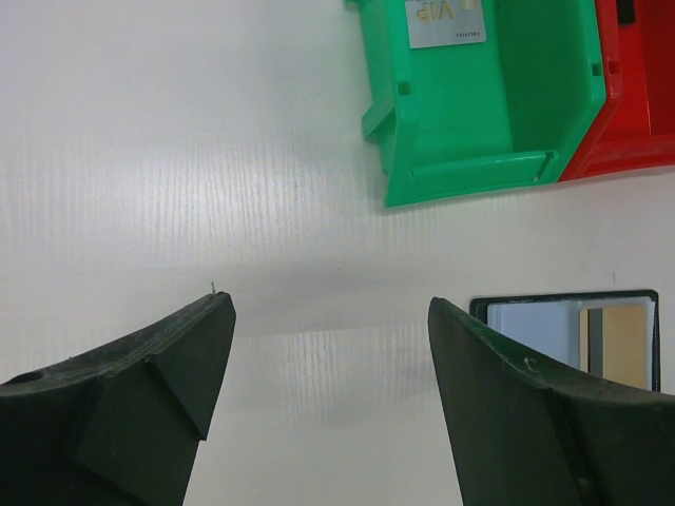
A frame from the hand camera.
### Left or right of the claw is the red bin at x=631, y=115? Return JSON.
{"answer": "right"}

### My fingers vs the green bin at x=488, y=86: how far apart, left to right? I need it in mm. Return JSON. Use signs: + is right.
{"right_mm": 108}

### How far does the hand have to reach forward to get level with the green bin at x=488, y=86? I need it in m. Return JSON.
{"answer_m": 0.194}

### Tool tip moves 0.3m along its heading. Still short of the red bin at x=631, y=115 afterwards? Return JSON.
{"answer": false}

